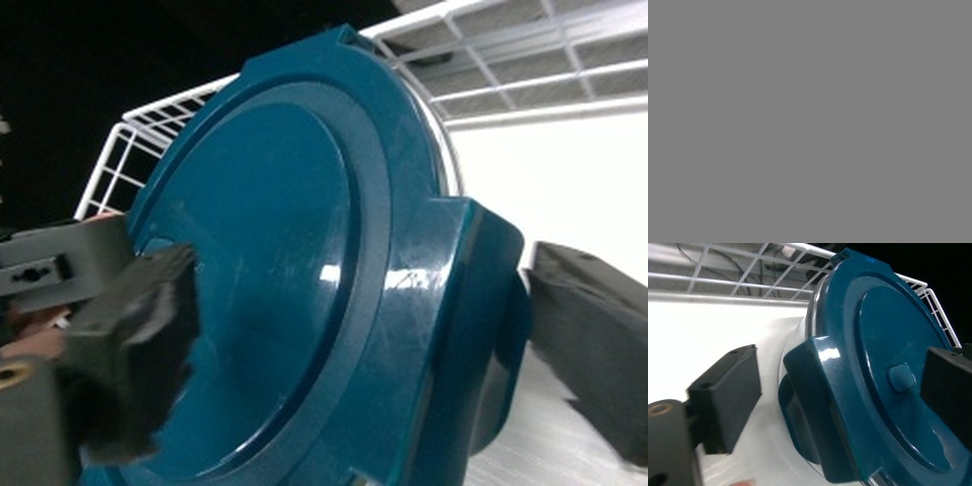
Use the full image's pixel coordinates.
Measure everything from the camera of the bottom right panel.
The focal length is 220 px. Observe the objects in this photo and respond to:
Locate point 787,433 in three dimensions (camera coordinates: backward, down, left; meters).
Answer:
(-0.134, 0.041, 0.013)

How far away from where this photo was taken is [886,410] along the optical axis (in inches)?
3.23

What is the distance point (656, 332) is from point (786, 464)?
97 mm

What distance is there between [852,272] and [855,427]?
7.4 centimetres

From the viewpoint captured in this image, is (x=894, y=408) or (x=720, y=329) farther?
(x=720, y=329)

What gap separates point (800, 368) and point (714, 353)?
7.5 centimetres

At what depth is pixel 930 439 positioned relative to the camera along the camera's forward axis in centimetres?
9.9

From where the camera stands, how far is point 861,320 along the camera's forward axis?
3.61 inches

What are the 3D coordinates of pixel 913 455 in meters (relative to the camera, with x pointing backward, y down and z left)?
(-0.088, 0.038, -0.043)

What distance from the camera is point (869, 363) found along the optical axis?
0.09 metres

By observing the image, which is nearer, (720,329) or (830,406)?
(830,406)

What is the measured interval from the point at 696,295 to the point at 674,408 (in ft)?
0.30

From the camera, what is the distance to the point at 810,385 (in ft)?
0.24

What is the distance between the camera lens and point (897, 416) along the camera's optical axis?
8.8 centimetres

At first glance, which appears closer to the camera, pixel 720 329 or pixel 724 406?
pixel 724 406

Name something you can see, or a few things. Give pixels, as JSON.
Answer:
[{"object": "white wire rack", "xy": [929, 299]}]

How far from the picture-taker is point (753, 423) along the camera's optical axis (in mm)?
125

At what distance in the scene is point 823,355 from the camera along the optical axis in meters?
0.07
